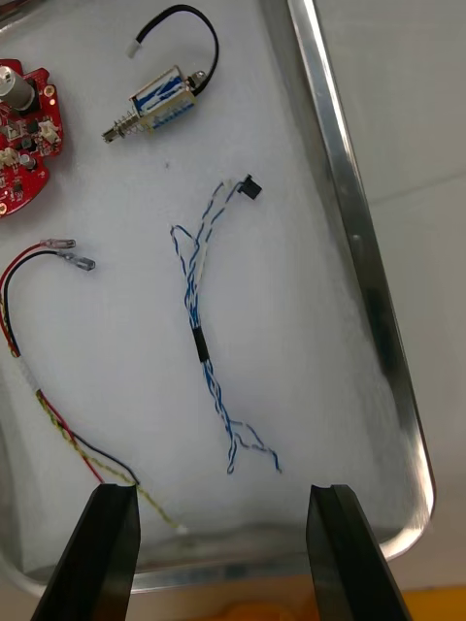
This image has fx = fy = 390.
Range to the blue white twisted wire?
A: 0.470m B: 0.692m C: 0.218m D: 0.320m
C
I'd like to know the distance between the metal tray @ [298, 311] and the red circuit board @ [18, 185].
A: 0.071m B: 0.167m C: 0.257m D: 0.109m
B
